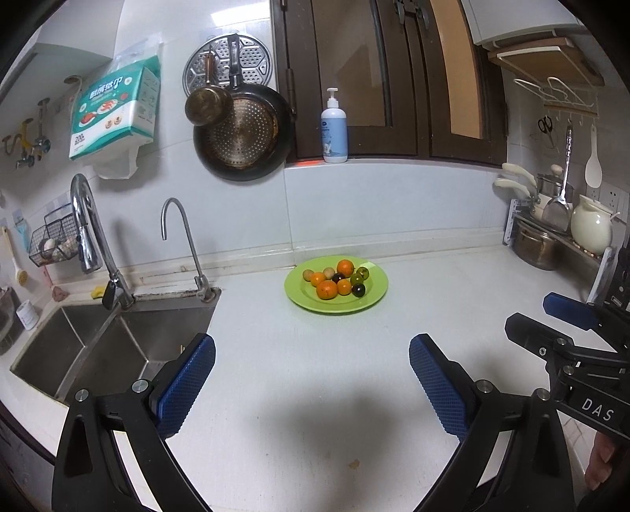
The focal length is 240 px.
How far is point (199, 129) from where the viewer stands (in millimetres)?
412

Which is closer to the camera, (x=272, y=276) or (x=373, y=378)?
(x=373, y=378)

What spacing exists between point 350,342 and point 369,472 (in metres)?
0.215

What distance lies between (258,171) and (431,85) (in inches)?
21.40

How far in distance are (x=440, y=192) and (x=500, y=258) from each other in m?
0.285

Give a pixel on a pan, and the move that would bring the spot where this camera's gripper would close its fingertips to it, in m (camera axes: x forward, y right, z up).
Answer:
(242,134), offset (0.295, -0.142, 0.306)

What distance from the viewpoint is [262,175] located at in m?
0.502

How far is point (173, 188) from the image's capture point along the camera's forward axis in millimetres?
498

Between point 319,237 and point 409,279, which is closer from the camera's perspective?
point 409,279

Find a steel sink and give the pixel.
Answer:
(98, 346)

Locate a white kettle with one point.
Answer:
[590,228]

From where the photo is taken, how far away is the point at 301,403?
0.926 ft

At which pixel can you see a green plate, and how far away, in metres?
[374,297], 0.447 metres

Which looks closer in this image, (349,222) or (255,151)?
(255,151)

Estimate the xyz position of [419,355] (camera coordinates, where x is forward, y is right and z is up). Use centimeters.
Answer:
(9.6, 4.9, -4.0)

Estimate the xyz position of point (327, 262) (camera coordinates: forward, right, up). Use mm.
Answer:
(588, 38, 11)

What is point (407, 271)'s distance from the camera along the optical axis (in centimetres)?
55.3

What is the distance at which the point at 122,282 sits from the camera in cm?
50.2

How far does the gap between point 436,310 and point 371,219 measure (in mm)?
282

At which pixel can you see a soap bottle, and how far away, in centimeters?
(334,130), 48.2 centimeters

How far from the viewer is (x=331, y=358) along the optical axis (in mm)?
350

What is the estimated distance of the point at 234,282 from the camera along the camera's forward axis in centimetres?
57.2
